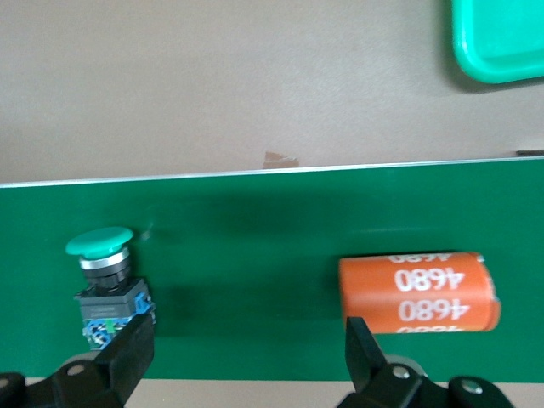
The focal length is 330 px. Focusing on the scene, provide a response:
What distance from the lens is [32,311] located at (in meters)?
0.24

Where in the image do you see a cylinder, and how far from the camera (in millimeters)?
(416, 294), 182 millimeters

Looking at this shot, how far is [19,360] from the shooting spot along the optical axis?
0.25 metres

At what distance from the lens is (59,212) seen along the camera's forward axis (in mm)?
223

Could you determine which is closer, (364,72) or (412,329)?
(412,329)

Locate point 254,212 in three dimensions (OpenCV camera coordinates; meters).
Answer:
(-0.013, 0.005, 0.213)

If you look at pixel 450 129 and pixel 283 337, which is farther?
pixel 450 129

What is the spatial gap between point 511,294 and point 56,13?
40.5 cm

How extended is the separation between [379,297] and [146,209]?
0.16m

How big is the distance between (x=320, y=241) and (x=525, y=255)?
12.8 centimetres

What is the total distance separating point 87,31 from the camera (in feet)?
0.90

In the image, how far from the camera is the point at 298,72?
0.26m

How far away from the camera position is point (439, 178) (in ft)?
0.66

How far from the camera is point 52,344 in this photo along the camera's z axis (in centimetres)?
24.2

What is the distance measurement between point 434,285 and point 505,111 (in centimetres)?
16.5

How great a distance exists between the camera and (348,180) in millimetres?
205

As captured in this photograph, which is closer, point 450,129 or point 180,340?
point 180,340

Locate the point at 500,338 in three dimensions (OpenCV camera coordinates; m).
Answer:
(0.147, 0.087, 0.212)
